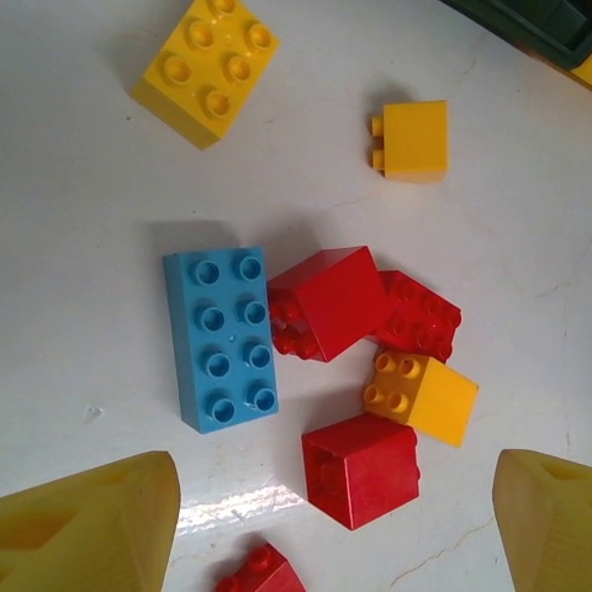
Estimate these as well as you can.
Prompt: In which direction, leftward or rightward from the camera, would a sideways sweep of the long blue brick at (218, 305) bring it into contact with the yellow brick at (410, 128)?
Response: Rightward

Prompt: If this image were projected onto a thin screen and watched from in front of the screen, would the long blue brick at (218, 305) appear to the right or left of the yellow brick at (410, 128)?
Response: Left

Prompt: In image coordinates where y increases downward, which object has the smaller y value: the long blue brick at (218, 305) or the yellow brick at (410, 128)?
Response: The yellow brick

